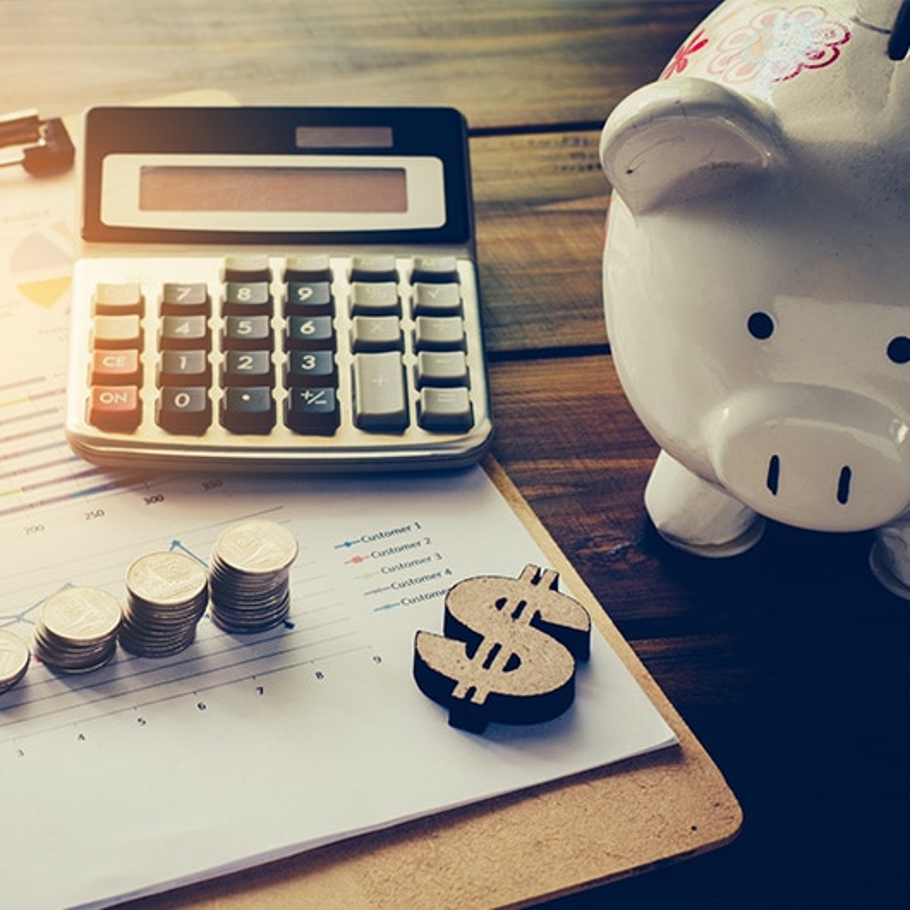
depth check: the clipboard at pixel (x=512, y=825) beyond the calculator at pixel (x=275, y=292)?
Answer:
no
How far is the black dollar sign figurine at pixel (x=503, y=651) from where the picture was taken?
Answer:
~55 cm
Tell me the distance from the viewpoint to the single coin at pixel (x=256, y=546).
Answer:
~56 cm
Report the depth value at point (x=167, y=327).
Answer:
~62 cm
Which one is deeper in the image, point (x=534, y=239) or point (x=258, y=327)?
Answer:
point (x=534, y=239)
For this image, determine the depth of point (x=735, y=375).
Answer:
~52 cm
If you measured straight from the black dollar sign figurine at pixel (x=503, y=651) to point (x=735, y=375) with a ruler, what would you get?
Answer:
~9 cm
